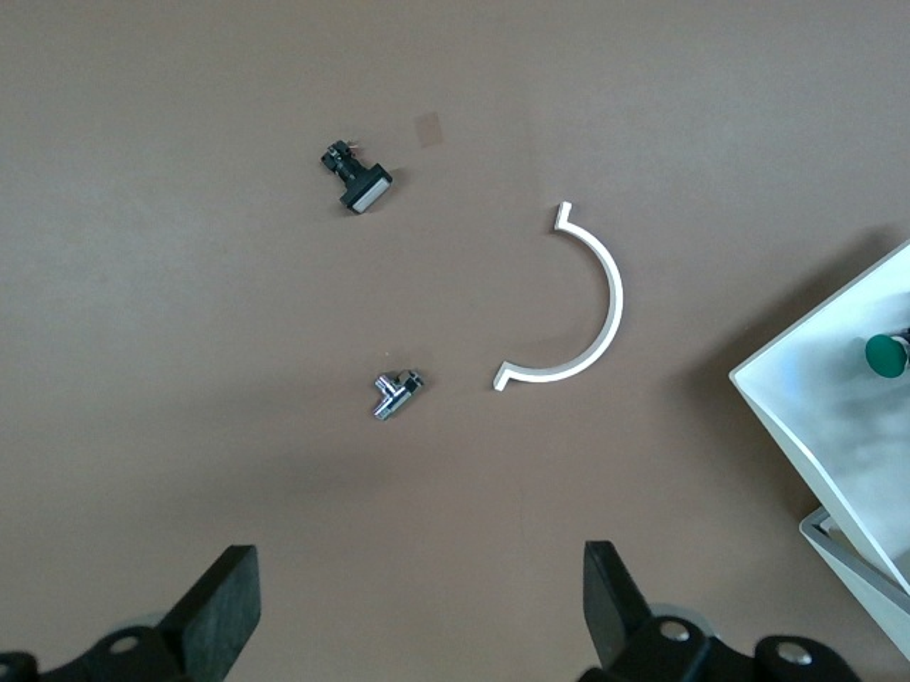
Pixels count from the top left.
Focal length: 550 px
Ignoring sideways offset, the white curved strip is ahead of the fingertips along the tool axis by 0.39 m.
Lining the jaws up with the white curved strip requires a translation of 0.13 m right and 0.01 m up.
